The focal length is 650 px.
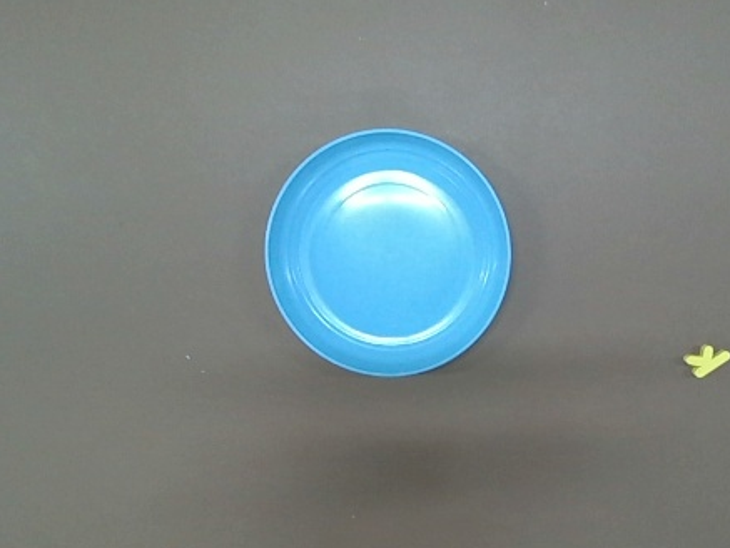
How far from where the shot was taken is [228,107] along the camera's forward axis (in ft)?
1.815

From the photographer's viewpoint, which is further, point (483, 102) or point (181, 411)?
point (181, 411)

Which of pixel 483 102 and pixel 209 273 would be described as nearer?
pixel 483 102

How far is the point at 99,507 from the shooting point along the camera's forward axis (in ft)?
1.954

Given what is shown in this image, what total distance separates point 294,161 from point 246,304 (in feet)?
0.418

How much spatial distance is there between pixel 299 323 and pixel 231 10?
0.841ft

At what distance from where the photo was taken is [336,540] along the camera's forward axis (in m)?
0.570

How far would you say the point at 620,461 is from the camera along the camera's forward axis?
0.532 metres

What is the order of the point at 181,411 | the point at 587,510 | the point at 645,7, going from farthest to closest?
the point at 181,411 → the point at 587,510 → the point at 645,7

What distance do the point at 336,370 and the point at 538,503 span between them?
21.3 centimetres

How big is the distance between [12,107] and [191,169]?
15.6cm

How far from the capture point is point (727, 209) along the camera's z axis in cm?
50.7

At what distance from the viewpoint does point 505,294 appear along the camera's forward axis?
536 millimetres

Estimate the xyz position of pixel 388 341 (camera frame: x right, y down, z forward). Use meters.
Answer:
(0.020, 0.057, 0.541)

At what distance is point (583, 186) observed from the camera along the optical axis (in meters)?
0.521

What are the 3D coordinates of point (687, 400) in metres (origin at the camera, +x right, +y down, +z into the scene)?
(0.275, 0.107, 0.521)

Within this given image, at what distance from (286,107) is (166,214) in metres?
0.135

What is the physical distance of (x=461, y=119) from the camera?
0.530 meters

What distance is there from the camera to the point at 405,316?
21.26 inches

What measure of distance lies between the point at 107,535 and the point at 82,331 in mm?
189

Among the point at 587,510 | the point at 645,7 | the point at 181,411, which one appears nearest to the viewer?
the point at 645,7

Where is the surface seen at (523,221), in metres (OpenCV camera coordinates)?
(0.131, -0.043, 0.529)
